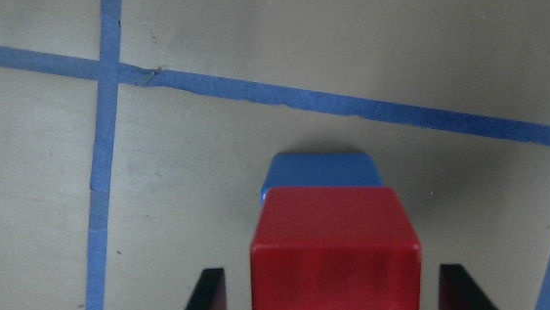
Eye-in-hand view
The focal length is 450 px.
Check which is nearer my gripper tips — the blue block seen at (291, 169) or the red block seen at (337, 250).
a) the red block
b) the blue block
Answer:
a
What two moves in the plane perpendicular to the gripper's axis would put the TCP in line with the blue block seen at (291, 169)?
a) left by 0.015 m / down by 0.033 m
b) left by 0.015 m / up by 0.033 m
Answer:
b
